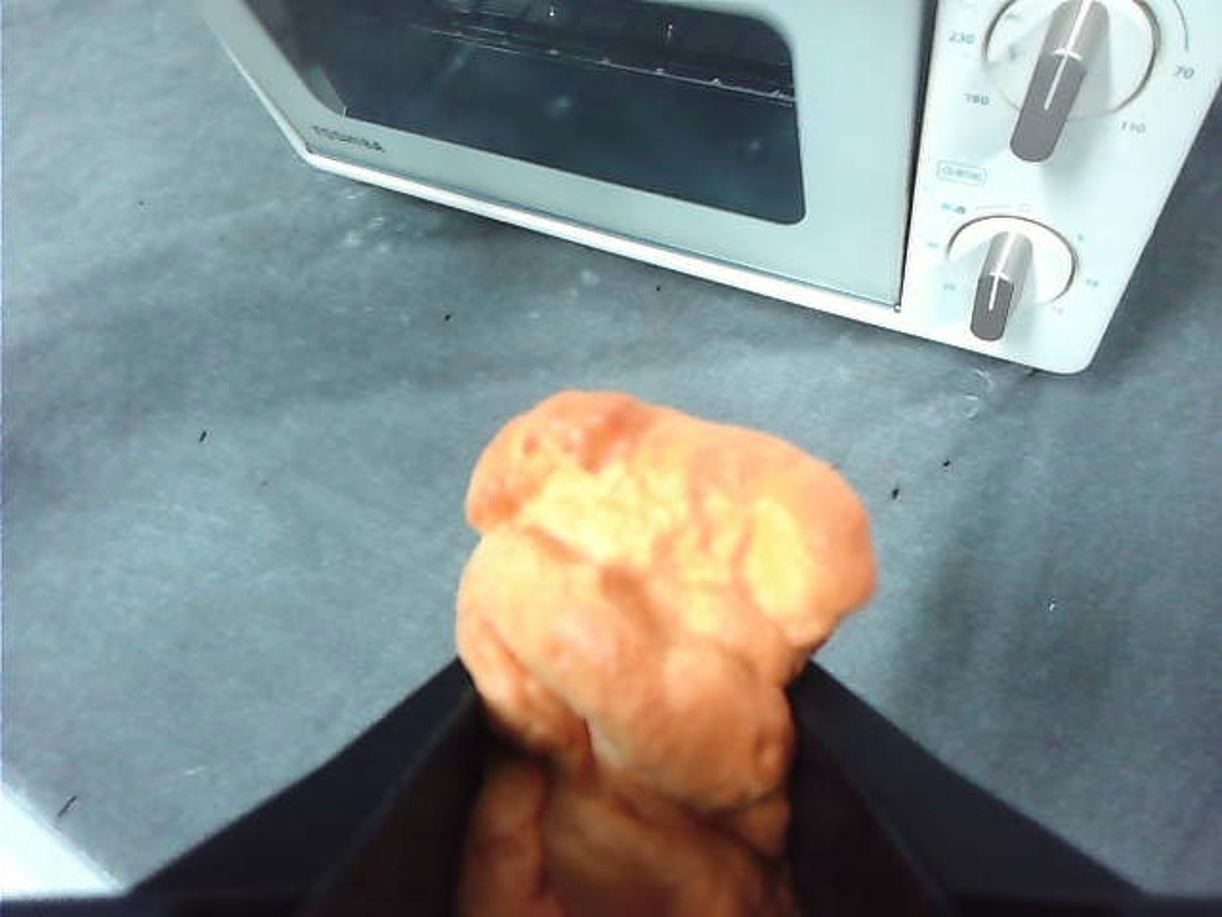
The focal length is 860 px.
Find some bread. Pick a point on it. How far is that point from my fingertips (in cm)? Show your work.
Where the fingertips would meet: pixel (633, 662), depth ≈ 12.3 cm
Bread: pixel (659, 583), depth ≈ 9.7 cm
Ahead = object depth - fingertip depth = 9.7 - 12.3 = -2.6 cm
Right of the fingertips ≈ 0.3 cm
Down from the fingertips ≈ -1.5 cm
Distance = √(ahead² + right² + down²) = √((-2.6)² + 0.3² + (-1.5)²) = 3.0 cm
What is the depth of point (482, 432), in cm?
36.5
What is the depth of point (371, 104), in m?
0.398
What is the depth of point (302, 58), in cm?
36.5
